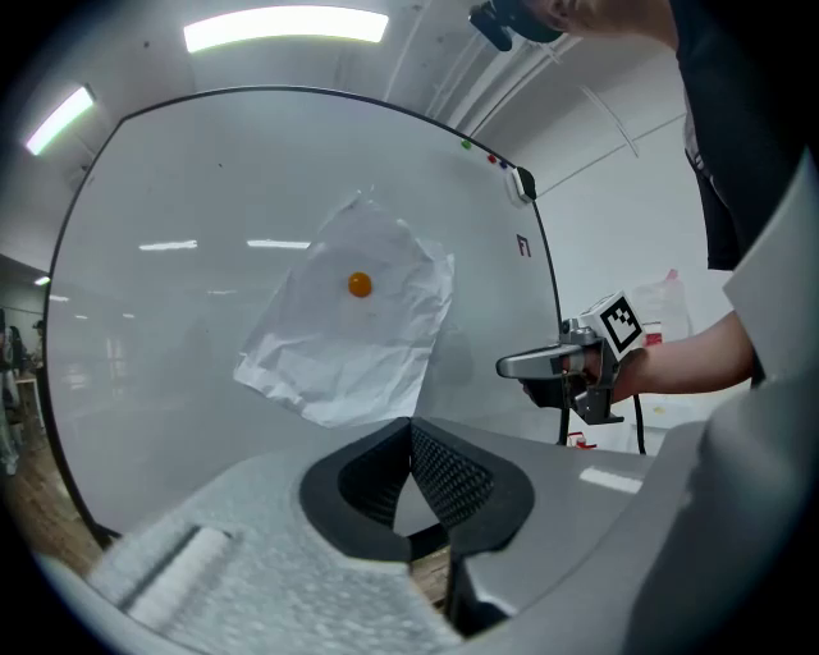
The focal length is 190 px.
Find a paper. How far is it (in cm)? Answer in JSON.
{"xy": [351, 326], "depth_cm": 23.8}
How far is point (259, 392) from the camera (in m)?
0.18
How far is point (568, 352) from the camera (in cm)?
19.0
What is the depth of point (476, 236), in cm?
36.2
